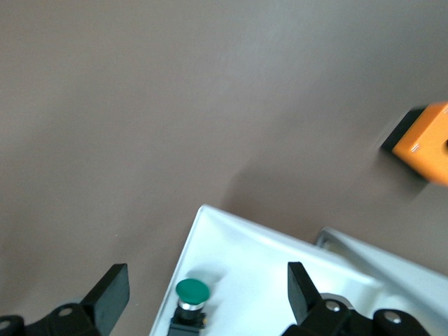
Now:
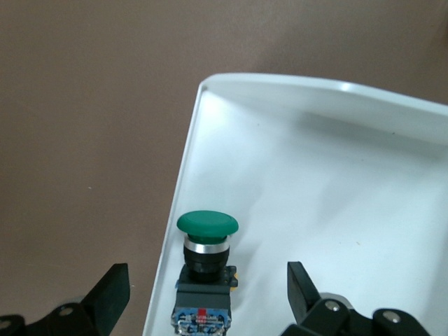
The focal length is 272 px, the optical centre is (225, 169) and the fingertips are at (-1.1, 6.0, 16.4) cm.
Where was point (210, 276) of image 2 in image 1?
[190, 321]
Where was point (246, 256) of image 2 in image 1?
[213, 307]
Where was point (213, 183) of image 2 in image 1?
[200, 265]
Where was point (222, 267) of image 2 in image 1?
[198, 316]
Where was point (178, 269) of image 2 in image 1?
[172, 310]
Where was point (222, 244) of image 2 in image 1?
[199, 304]
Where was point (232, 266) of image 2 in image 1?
[203, 313]
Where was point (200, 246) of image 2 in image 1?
[187, 304]
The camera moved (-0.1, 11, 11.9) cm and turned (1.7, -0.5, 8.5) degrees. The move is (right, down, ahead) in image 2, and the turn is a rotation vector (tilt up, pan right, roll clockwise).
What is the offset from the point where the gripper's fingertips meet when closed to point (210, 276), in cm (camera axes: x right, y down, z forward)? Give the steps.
In image 1: (190, 321)
Lens distortion: small
With the camera's turn undone = (190, 321) rotated by (-1.7, 0.5, -8.5) degrees = (216, 335)
Disparity in y = 335 - 276 = 59 px
Pixels from centre = 335 - 169 = 166 px
Depth = (focal length * move down - pixels from centre * move ahead) / disparity = (272 * 11 - 166 * 11.9) / 59 = (2992 - 1975.4) / 59 = 1016.6 / 59 = 17.2 cm
Right of the camera = (x - centre x) * depth / focal length = (210 - 225) * 17.2 / 272 = -0.9 cm
Down from the camera = (y - centre y) * depth / focal length = (276 - 169) * 17.2 / 272 = 6.8 cm
From the fingertips = (right, down, depth) - fingertips = (-0.9, 6.8, 17.2) - (-1.1, 6.0, 16.4) = (0.2, 0.8, 0.8) cm
Would the fingertips close on that exact spot? maybe
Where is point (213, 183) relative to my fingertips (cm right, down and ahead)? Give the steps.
In image 1: (200, 265)
Lens distortion: small
With the camera's turn undone = (200, 265) rotated by (-1.7, 0.5, -8.5) degrees = (217, 277)
Disparity in y = 277 - 183 = 94 px
Pixels from centre = 277 - 169 = 108 px
Depth = (focal length * move down - pixels from centre * move ahead) / disparity = (272 * 11 - 108 * 11.9) / 94 = (2992 - 1285.2) / 94 = 1706.8 / 94 = 18.2 cm
Right of the camera = (x - centre x) * depth / focal length = (213 - 225) * 18.2 / 272 = -0.8 cm
Down from the camera = (y - centre y) * depth / focal length = (183 - 169) * 18.2 / 272 = 0.9 cm
From the fingertips = (right, down, depth) - fingertips = (-0.8, 0.9, 18.2) - (-1.1, 6.0, 16.4) = (0.3, -5.1, 1.8) cm
Would the fingertips close on that exact spot? no
